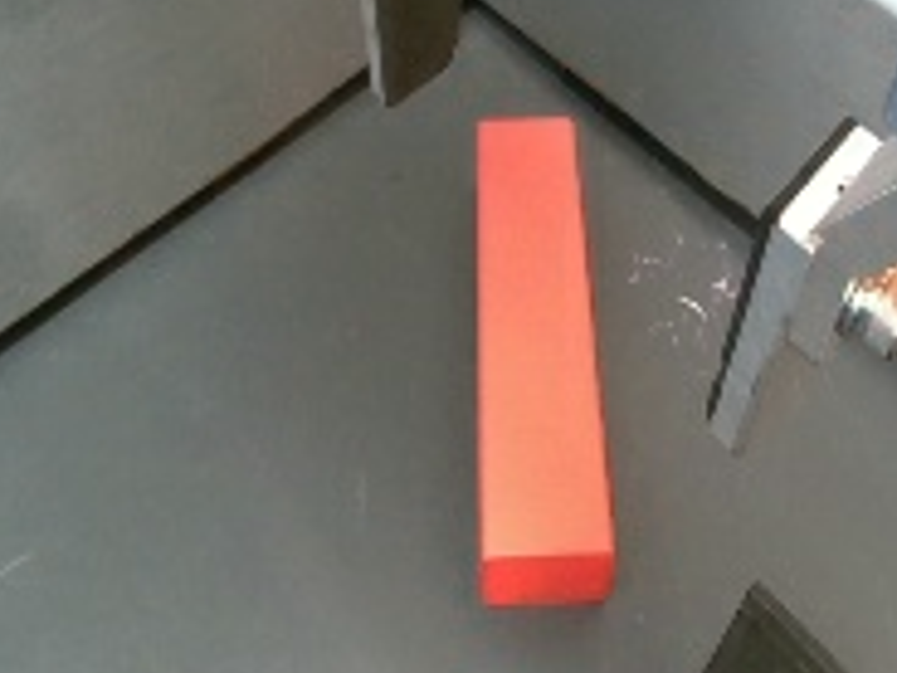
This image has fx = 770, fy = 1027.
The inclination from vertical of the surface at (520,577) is 6°.
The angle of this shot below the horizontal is 50°.
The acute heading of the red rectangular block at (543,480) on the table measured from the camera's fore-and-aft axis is 5°.
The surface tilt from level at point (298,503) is 0°.
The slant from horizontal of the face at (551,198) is 1°.
